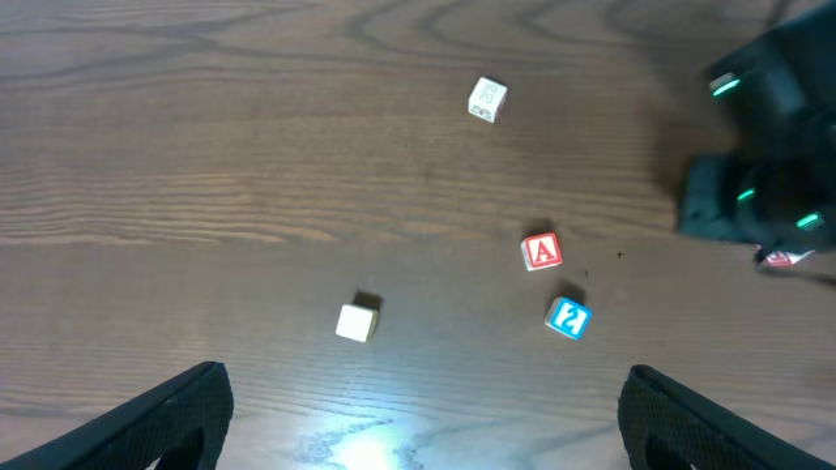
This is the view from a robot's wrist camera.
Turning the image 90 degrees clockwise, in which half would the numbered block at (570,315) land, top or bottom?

bottom

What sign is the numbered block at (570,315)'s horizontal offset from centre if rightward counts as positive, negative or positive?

positive

